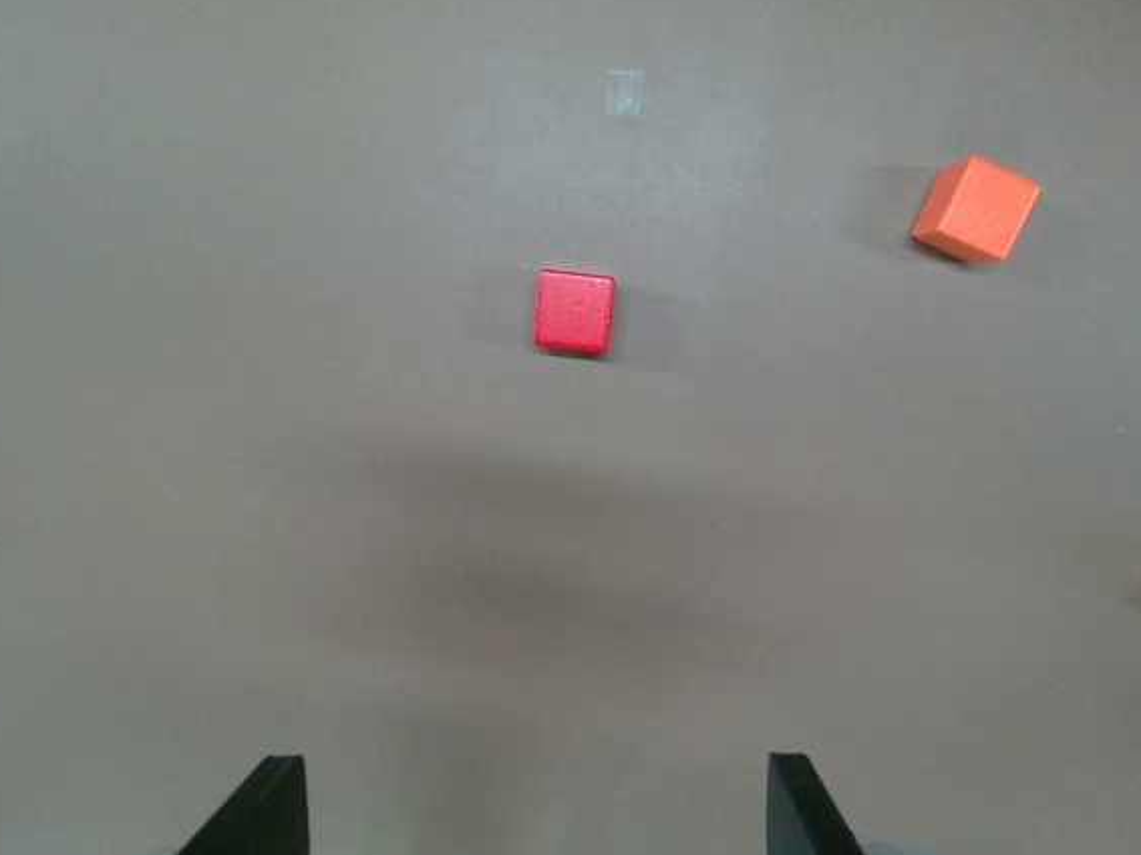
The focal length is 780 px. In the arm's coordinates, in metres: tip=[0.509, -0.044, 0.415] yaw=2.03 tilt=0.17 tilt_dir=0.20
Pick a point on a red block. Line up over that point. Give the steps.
Red block: at (576, 308)
Going straight down, the gripper lands at: (598, 416)
Offset right in the image ≈ -0.012 m
Offset up in the image ≈ 0.080 m
Image right, in the arm's axes = (cos(yaw), sin(yaw)) = (cos(2.03), sin(2.03)) = (-0.443, 0.896)
Image up, in the arm's axes = (-sin(yaw), cos(yaw)) = (-0.896, -0.443)
Move = offset right × image right + offset up × image up = -0.012 × (-0.443, 0.896) + 0.080 × (-0.896, -0.443) = (-0.066, -0.046) m
New position = tip + move = (0.509, -0.044) + (-0.066, -0.046) = (0.443, -0.090) m
Distance to move = √((-0.066)² + (-0.046)²) = 0.080 m
Lined up already (within 0.02 m)? 0.080 ≥ 0.02, so no
